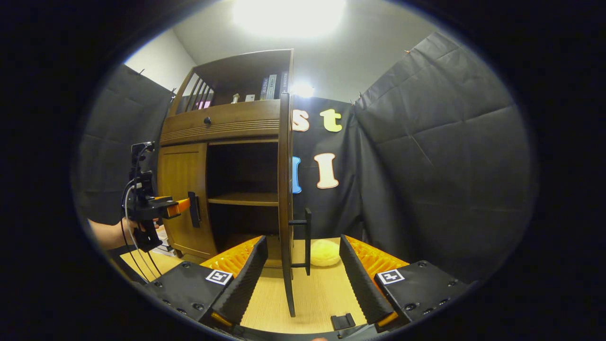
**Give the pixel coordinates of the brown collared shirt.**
I can't tell, because I don't see any brown collared shirt.

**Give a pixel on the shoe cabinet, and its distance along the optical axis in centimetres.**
(222, 128), 44 centimeters

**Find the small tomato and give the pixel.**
I can't see the small tomato here.

